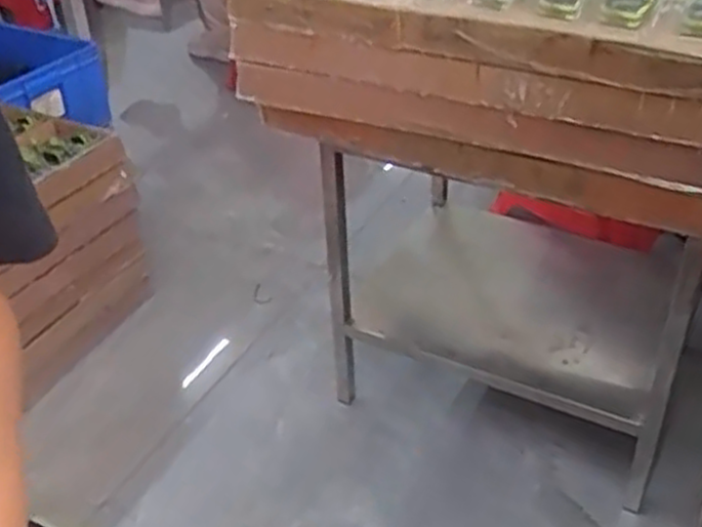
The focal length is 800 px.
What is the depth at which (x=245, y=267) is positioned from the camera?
1.60 metres

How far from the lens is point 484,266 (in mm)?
1422

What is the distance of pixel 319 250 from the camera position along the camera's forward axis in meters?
1.67

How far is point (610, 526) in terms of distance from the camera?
1130mm

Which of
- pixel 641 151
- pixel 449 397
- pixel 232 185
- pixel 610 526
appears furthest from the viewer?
pixel 232 185

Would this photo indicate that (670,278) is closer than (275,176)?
Yes

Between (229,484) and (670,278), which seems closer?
(229,484)

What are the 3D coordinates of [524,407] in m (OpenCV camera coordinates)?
(0.283, 0.235, 1.308)

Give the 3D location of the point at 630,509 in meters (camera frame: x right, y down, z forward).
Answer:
(0.402, 0.352, 1.153)

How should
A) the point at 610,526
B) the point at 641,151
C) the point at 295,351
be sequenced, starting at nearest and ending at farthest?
the point at 641,151 < the point at 610,526 < the point at 295,351

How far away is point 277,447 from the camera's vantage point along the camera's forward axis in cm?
127.0

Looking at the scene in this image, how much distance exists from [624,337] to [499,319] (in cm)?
21.2

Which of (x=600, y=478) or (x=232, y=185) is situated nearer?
(x=600, y=478)

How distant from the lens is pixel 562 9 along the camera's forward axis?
0.90m

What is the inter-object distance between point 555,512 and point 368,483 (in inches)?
10.72

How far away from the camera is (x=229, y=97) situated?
7.666ft

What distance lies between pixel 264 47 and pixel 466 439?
2.204ft

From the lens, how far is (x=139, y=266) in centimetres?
152.8

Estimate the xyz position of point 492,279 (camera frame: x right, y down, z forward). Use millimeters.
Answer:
(248, 28, 1398)

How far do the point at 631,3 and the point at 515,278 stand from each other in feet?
2.02

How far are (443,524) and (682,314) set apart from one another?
566 millimetres

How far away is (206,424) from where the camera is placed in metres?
1.33

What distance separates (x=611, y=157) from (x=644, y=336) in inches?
23.85
